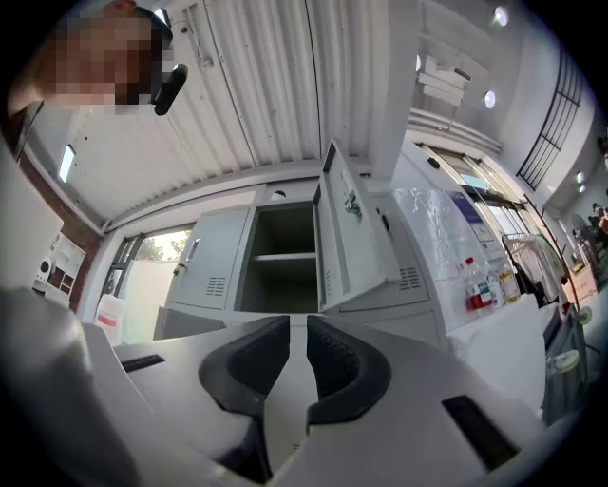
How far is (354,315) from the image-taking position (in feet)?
1.06

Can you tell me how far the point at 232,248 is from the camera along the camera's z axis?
486 mm

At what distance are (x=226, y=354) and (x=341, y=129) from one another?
1.64m

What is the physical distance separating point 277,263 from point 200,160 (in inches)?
65.74

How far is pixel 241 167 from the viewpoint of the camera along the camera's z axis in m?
1.46

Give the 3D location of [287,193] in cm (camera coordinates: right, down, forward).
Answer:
(-15.2, -48.0, 133.3)

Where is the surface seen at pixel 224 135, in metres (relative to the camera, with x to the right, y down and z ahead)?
(-0.779, -1.072, 1.122)

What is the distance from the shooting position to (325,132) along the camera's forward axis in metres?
1.19

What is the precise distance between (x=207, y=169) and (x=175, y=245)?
1.14 meters

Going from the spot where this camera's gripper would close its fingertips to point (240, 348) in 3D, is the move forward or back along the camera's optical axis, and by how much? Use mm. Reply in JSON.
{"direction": "back", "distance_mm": 48}

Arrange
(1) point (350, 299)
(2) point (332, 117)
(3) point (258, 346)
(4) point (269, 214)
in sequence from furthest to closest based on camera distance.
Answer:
(2) point (332, 117) > (4) point (269, 214) > (1) point (350, 299) > (3) point (258, 346)

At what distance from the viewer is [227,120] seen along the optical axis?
100.6 centimetres

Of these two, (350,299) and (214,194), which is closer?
(350,299)

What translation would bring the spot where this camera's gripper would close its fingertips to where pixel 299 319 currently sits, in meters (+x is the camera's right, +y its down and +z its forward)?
(-0.002, 0.136, 0.229)

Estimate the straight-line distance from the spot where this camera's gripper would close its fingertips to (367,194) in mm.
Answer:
201

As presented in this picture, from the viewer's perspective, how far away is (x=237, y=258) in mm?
461

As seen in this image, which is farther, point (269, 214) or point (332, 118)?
point (332, 118)

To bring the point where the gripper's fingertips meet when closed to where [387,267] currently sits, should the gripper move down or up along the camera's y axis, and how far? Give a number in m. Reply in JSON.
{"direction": "up", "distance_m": 0.027}

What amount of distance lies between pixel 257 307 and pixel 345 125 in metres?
1.61

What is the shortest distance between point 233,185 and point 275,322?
1680mm

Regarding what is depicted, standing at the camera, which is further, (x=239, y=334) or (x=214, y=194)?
(x=214, y=194)

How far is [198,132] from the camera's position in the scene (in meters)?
1.03

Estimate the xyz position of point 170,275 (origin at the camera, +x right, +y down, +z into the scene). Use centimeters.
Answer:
(-161.3, 38.7, 135.7)

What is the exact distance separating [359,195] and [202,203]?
5.997ft

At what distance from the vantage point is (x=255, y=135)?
1.18 meters

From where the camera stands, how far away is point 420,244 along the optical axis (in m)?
0.45

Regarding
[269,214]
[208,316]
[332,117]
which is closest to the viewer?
[208,316]
